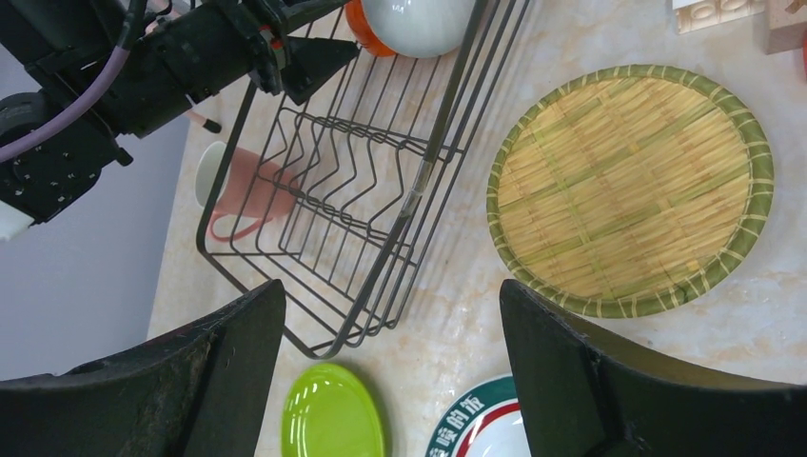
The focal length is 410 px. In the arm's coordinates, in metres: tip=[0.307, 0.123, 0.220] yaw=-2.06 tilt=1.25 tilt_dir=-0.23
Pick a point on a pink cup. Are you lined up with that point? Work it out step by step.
Pink cup: pixel (267, 195)
Spot straight below the gripper: (566, 322)
Gap right in the image ≈ -0.313 m
Gap up in the image ≈ 0.158 m
Image right, in the arm's axes = (cos(yaw), sin(yaw)) = (cos(-2.06), sin(-2.06)) = (-0.470, -0.883)
Image up, in the arm's axes = (-sin(yaw), cos(yaw)) = (0.883, -0.470)
Move = gap right · image right + gap up · image up = -0.313 · (-0.470, -0.883) + 0.158 · (0.883, -0.470) = (0.287, 0.202) m
New position = tip + move = (0.307, 0.123) + (0.287, 0.202) = (0.594, 0.325) m
Distance to move = √(0.287² + 0.202²) = 0.351 m
Lined up (within 0.02 m)? 0.351 ≥ 0.02, so no
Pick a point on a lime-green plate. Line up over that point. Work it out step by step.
Lime-green plate: pixel (331, 423)
Spot straight below the gripper: (566, 322)
Gap right in the image ≈ -0.247 m
Gap up in the image ≈ -0.092 m
Image right, in the arm's axes = (cos(yaw), sin(yaw)) = (cos(-2.06), sin(-2.06)) = (-0.470, -0.883)
Image up, in the arm's axes = (-sin(yaw), cos(yaw)) = (0.883, -0.470)
Move = gap right · image right + gap up · image up = -0.247 · (-0.470, -0.883) + (-0.092) · (0.883, -0.470) = (0.035, 0.261) m
New position = tip + move = (0.307, 0.123) + (0.035, 0.261) = (0.342, 0.384) m
Distance to move = √(0.035² + 0.261²) = 0.263 m
Lined up already (within 0.02 m)? 0.263 ≥ 0.02, so no
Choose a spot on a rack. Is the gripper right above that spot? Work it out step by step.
Rack: pixel (371, 145)
Spot straight below the gripper: (566, 322)
Gap right in the image ≈ -0.192 m
Gap up in the image ≈ 0.206 m
Image right, in the arm's axes = (cos(yaw), sin(yaw)) = (cos(-2.06), sin(-2.06)) = (-0.470, -0.883)
Image up, in the arm's axes = (-sin(yaw), cos(yaw)) = (0.883, -0.470)
Move = gap right · image right + gap up · image up = -0.192 · (-0.470, -0.883) + 0.206 · (0.883, -0.470) = (0.272, 0.073) m
New position = tip + move = (0.307, 0.123) + (0.272, 0.073) = (0.579, 0.196) m
Distance to move = √(0.272² + 0.073²) = 0.282 m
Lined up (within 0.02 m)? 0.282 ≥ 0.02, so no
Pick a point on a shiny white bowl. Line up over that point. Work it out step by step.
Shiny white bowl: pixel (419, 26)
Spot straight below the gripper: (566, 322)
Gap right in the image ≈ -0.068 m
Gap up in the image ≈ 0.243 m
Image right, in the arm's axes = (cos(yaw), sin(yaw)) = (cos(-2.06), sin(-2.06)) = (-0.470, -0.883)
Image up, in the arm's axes = (-sin(yaw), cos(yaw)) = (0.883, -0.470)
Move = gap right · image right + gap up · image up = -0.068 · (-0.470, -0.883) + 0.243 · (0.883, -0.470) = (0.247, -0.054) m
New position = tip + move = (0.307, 0.123) + (0.247, -0.054) = (0.554, 0.069) m
Distance to move = √(0.247² + (-0.054)²) = 0.253 m
Lined up already (within 0.02 m)? 0.253 ≥ 0.02, so no
